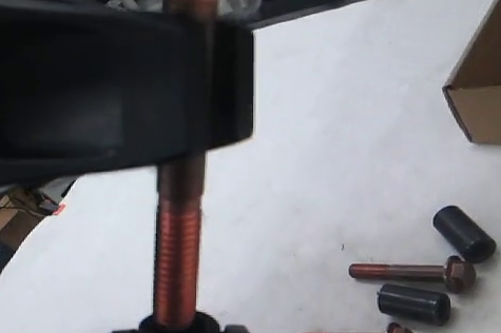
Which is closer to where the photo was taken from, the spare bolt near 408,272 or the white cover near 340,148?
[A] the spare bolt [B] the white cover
A
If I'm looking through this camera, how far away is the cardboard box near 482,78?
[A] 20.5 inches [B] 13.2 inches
B
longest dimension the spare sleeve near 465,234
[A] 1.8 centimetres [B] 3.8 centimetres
B
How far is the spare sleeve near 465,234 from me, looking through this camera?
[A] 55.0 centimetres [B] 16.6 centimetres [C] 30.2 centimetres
C
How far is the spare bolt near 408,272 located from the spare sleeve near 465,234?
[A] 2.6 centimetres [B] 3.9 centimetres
B
